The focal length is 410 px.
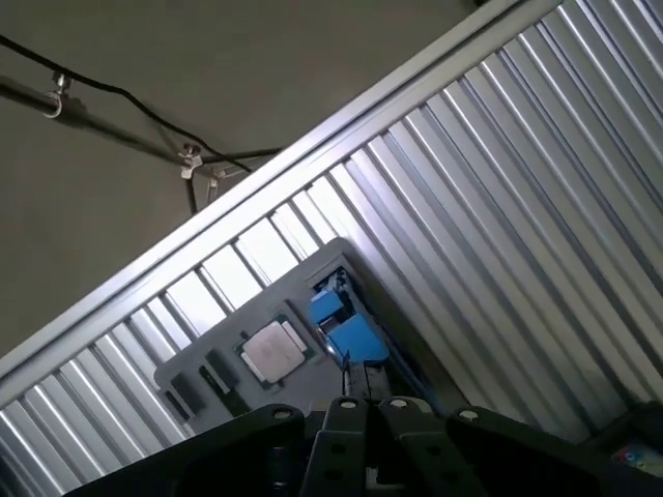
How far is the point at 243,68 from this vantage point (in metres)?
1.100

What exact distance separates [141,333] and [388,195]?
24.7 cm

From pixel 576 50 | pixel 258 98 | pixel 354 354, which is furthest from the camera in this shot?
pixel 258 98

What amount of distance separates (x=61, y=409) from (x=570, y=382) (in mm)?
449

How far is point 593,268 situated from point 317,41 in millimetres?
983

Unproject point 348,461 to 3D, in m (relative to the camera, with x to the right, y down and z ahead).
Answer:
(0.004, 0.042, 0.082)

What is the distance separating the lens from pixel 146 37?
109.5 centimetres

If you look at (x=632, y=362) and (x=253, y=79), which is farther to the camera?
(x=253, y=79)

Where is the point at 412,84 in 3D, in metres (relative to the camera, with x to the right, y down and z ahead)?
(0.071, -0.147, 0.354)

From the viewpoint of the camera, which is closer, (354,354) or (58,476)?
(354,354)

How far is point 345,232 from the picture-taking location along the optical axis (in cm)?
35.4

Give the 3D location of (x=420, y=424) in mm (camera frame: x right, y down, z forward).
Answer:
(22, 43, 103)

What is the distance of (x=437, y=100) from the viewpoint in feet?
1.155

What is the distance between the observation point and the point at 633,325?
0.353m

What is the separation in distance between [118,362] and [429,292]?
0.914 ft

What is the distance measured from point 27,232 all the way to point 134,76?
0.536m

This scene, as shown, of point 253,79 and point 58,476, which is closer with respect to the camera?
point 58,476

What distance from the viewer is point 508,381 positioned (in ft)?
1.168

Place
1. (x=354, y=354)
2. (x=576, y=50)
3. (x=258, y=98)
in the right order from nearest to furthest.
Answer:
(x=354, y=354) < (x=576, y=50) < (x=258, y=98)

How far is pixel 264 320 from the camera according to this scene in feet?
1.138

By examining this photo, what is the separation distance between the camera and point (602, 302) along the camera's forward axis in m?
0.353

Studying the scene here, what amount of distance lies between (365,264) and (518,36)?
0.238 m

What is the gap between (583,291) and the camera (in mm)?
353
